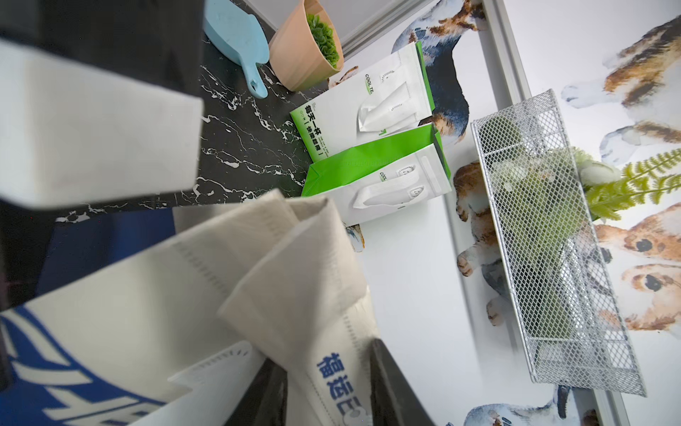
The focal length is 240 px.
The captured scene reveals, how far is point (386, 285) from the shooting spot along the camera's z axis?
0.589 metres

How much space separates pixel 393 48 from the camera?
626 mm

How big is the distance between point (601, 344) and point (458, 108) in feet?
1.454

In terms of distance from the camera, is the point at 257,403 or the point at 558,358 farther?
the point at 558,358

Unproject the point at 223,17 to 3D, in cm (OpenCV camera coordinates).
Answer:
(-18.0, -31.0, 39.8)

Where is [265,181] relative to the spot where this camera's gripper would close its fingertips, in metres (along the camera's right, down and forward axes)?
(-0.114, -0.107, 0.322)

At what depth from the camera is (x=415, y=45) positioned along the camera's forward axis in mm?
403

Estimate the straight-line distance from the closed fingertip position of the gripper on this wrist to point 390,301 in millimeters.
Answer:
527

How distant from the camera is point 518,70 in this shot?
0.447 m

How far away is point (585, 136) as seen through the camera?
0.416 metres

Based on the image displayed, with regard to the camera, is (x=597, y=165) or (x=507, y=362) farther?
(x=507, y=362)

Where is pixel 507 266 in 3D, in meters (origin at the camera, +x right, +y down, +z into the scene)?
(0.273, 0.072, 0.367)

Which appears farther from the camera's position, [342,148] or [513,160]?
[342,148]

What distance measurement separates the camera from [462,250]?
1.650ft

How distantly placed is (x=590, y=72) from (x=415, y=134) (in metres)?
0.340

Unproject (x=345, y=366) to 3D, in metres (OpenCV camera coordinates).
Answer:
(0.005, 0.051, 0.086)

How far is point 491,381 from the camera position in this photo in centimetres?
46.3

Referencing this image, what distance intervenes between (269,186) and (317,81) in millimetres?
251

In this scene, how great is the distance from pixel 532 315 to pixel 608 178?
19.2 centimetres

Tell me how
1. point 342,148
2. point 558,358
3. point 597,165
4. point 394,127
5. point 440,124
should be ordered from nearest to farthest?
point 597,165
point 558,358
point 394,127
point 342,148
point 440,124

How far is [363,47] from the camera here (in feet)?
2.203

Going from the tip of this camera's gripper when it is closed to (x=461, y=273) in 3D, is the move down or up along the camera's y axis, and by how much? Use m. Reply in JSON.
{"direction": "down", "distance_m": 0.062}

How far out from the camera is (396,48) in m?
0.623

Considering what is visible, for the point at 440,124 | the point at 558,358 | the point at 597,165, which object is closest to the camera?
the point at 597,165

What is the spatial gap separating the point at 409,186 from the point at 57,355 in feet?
1.311

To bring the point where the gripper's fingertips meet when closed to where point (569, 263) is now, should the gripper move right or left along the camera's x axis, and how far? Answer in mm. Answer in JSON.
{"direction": "right", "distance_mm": 325}

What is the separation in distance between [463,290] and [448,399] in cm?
21.8
